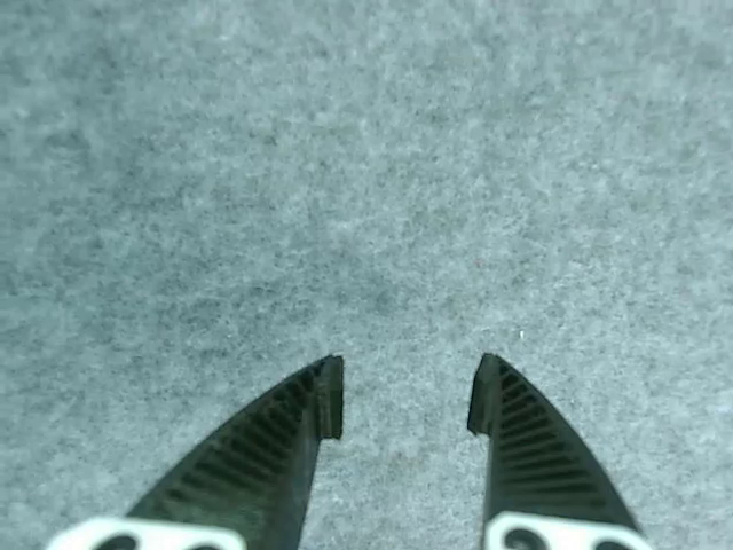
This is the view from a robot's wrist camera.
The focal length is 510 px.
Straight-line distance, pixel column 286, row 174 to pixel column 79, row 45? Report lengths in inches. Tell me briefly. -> It comes to 2.6 in.
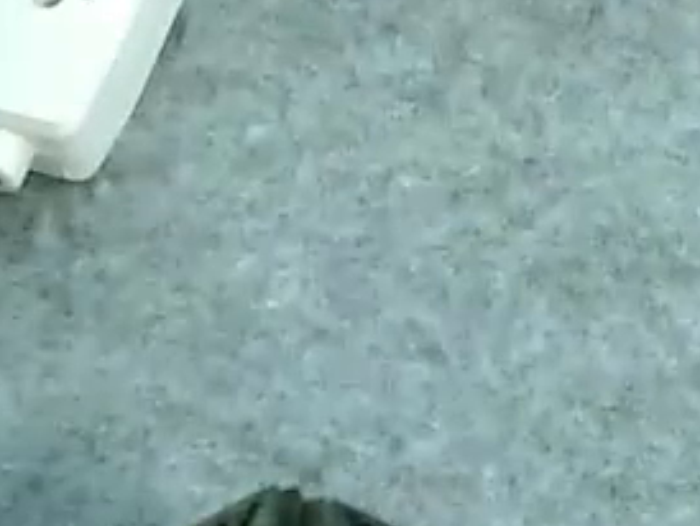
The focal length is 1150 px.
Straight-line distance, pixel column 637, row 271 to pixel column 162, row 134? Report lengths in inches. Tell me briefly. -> It comes to 3.4 in.
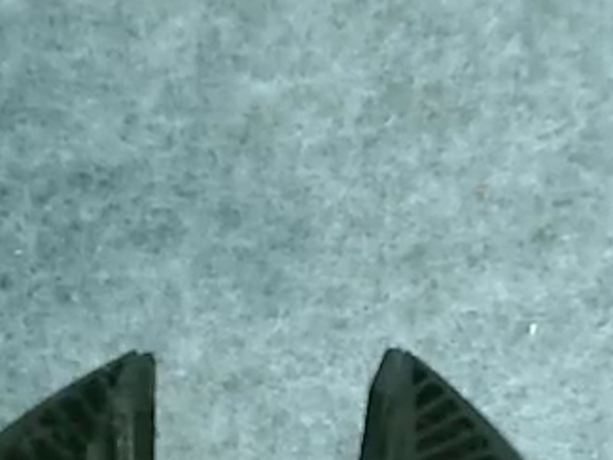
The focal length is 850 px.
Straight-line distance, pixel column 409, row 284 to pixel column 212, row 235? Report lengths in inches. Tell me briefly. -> It comes to 1.3 in.
